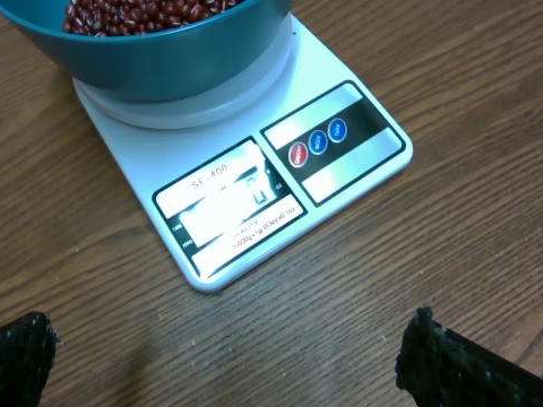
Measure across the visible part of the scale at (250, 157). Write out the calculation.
Real span ≈ 15.1 cm
Edges: (135, 191), (345, 65)
Span in pixels = √((345 - 135)² + (191 - 65)²) = 245 px
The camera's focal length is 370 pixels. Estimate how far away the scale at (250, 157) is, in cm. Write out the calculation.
Depth = focal length · real span / span in pixels = 370 · 15.1 / 245 = 22.8 cm
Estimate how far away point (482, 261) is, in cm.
20.0
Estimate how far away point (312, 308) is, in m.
0.196
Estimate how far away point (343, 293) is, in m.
0.198
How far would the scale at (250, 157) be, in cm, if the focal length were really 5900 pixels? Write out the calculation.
Depth = focal length · real span / span in pixels = 5900 · 15.1 / 245 = 363.6 cm
